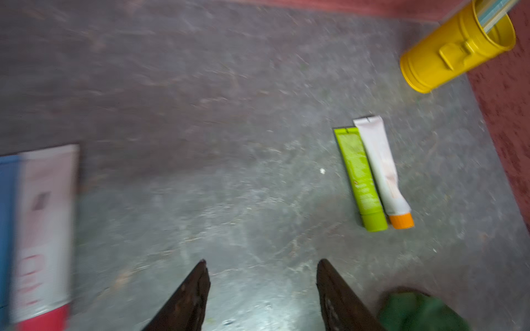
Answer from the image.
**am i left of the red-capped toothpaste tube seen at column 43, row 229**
Nope.

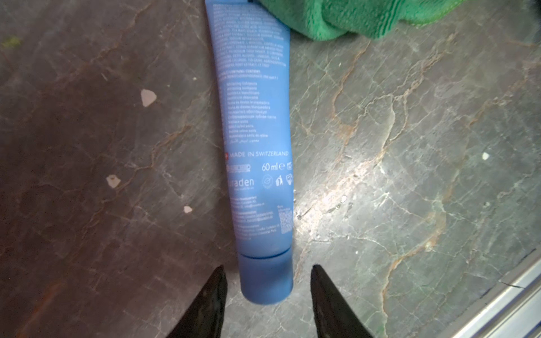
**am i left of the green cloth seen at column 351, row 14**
Yep.

